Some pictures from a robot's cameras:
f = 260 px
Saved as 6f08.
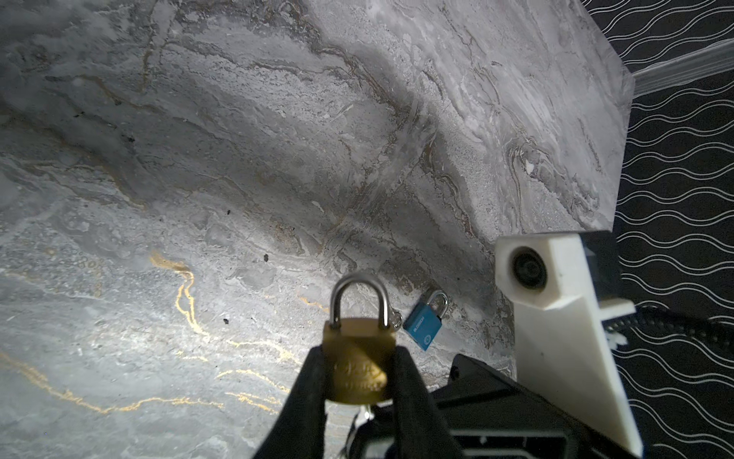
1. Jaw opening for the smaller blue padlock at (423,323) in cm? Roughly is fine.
Probably around 4 cm.
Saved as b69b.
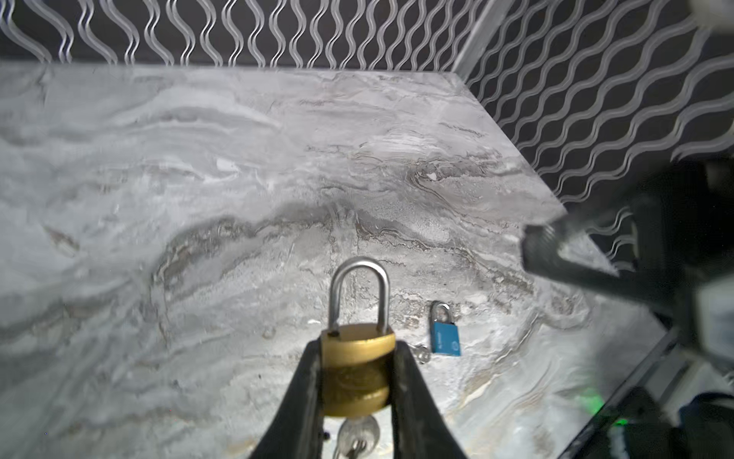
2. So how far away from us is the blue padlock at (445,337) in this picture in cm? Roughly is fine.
33 cm or so.
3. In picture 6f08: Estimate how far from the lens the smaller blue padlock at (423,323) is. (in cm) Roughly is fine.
That's 28 cm.
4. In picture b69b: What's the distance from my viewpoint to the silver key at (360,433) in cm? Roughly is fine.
6 cm from the camera.
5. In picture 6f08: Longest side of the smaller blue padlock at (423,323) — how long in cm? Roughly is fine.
Probably 6 cm.
